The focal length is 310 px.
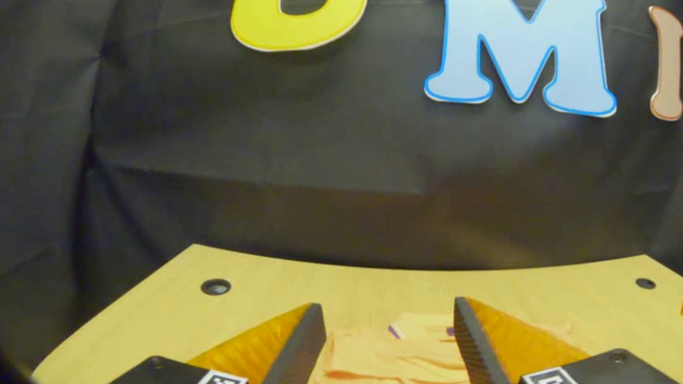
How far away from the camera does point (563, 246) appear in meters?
0.530

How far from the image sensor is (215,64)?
584 mm

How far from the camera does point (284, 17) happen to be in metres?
0.544

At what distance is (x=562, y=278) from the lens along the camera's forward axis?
0.480 m

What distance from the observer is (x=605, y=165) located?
0.459 metres

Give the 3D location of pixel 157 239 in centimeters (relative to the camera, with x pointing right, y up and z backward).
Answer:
(-50.6, -15.2, -71.2)

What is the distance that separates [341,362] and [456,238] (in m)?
0.361

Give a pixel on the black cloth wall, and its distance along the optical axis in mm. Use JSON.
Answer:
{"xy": [390, 164], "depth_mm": 558}

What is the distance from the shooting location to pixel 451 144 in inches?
20.79

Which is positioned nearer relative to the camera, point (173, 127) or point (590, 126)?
point (590, 126)

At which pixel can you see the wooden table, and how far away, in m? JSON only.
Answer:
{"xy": [390, 292], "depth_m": 0.501}

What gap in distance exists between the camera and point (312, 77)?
55.2 centimetres

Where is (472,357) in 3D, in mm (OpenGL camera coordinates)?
(48, -76, -95)

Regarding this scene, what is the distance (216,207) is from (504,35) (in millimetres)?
732

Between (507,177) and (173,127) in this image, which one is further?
(173,127)

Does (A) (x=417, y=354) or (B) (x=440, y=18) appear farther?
(B) (x=440, y=18)

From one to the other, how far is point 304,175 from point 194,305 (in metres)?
0.345

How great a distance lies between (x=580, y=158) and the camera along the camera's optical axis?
469mm

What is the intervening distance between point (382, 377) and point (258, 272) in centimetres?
33.7
